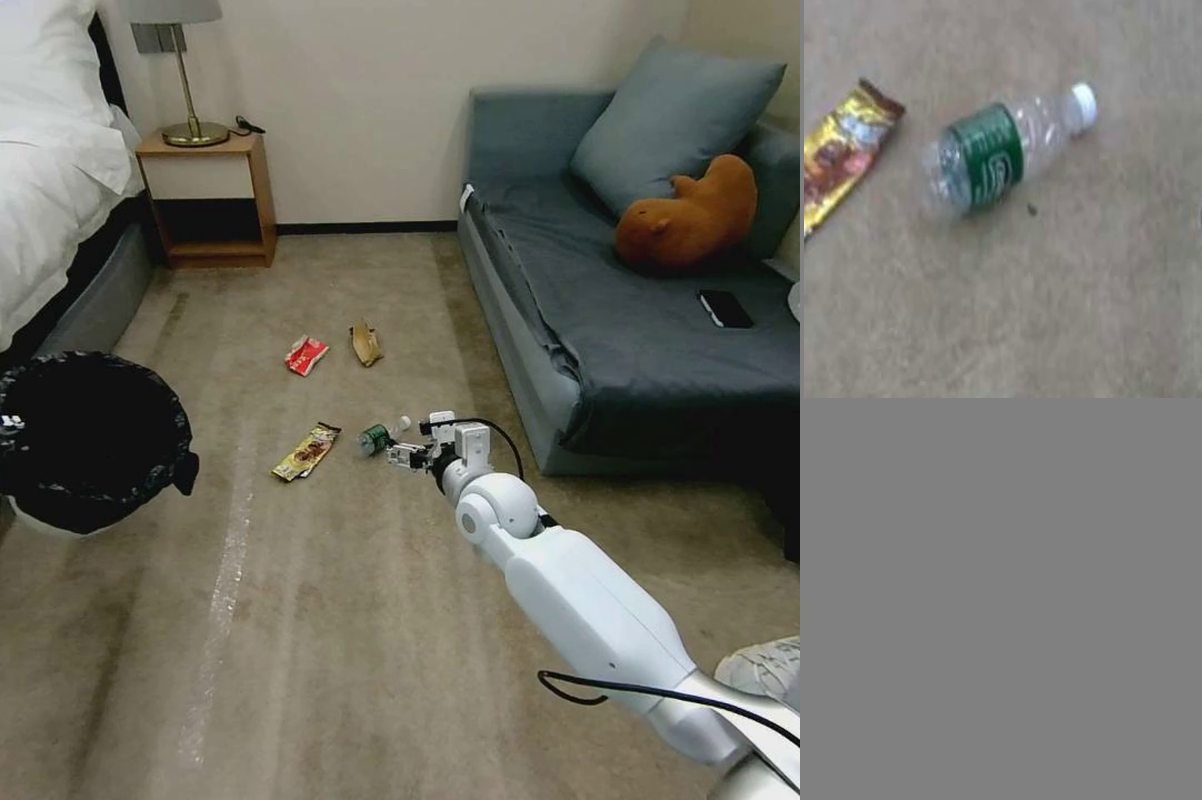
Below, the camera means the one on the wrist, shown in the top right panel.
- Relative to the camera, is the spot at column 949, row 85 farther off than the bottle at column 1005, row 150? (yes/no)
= yes
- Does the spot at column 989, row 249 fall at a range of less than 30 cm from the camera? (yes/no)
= no
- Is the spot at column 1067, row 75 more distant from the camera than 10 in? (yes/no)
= yes
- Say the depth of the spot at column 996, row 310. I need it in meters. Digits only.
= 0.455
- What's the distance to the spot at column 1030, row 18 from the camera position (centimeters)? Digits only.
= 64.6
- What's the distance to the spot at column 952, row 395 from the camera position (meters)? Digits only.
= 0.418
